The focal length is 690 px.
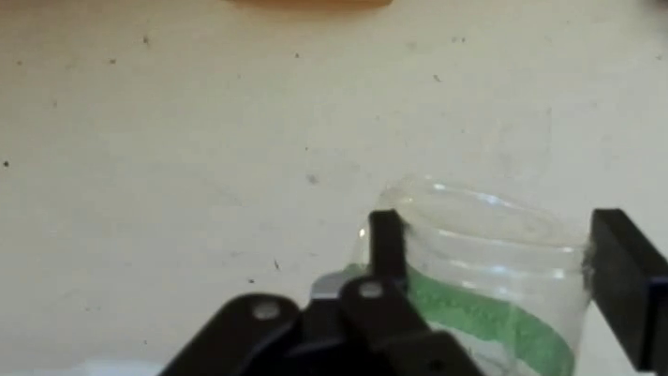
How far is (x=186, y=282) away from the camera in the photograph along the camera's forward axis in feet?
0.83

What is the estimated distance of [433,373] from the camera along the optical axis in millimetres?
94

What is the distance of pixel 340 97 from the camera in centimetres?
25.8

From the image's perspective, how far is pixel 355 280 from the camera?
129 mm

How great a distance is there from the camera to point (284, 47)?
0.827 ft

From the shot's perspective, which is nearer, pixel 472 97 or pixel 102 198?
pixel 102 198

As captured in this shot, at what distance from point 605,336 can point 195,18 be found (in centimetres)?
21.0

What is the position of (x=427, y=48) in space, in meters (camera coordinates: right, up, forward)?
(0.036, 0.054, 0.262)

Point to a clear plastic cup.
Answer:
(498, 320)

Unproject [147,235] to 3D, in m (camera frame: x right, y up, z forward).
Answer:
(-0.066, -0.017, 0.251)

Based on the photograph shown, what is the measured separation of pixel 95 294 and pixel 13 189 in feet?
0.15

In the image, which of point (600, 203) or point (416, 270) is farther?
point (600, 203)

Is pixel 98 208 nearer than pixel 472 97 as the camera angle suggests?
Yes

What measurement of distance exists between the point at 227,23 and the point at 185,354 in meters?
0.16

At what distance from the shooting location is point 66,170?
0.24 metres

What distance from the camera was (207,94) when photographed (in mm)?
249

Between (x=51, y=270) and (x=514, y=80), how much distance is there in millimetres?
186

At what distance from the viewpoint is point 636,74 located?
280mm
